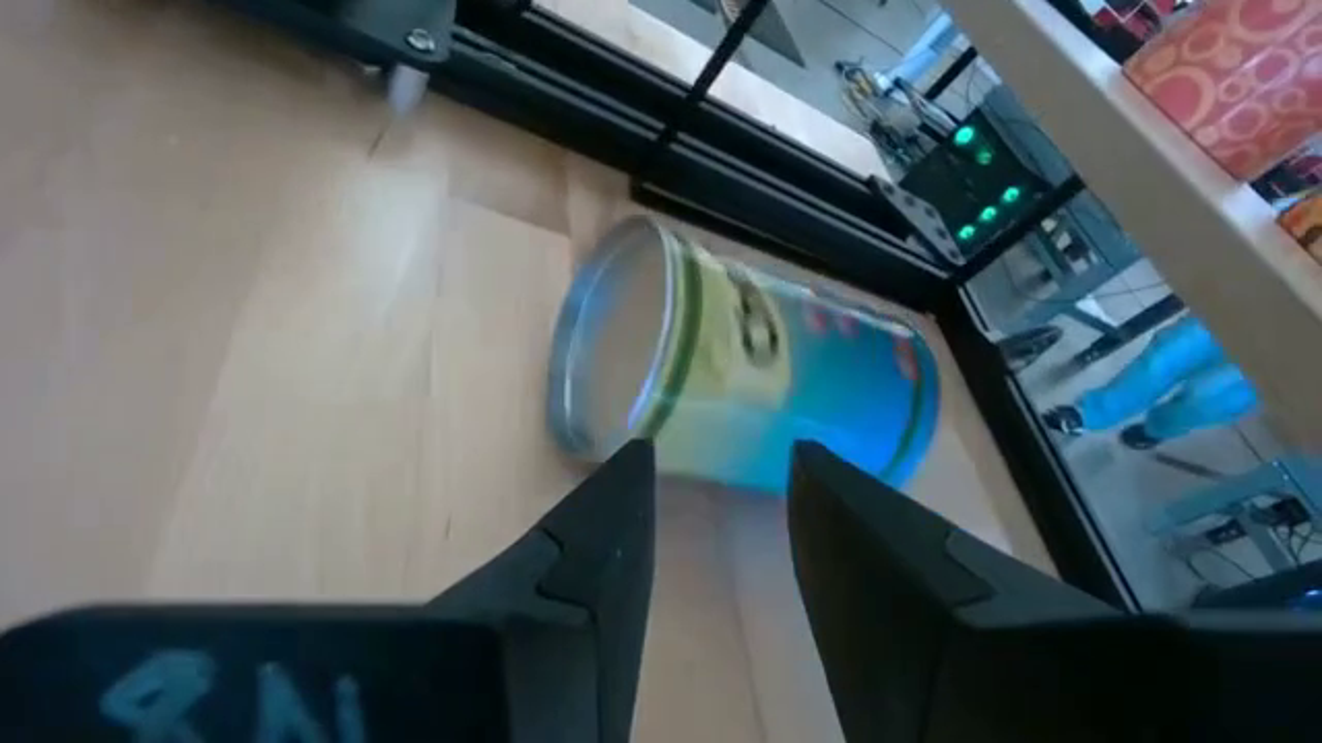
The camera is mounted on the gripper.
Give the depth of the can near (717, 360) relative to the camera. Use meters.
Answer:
Seen from the camera, the can near (717, 360) lies at a depth of 0.162 meters.
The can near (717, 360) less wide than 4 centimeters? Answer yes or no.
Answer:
No
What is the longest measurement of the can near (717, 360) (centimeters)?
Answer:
The length of the can near (717, 360) is about 11.9 centimeters.
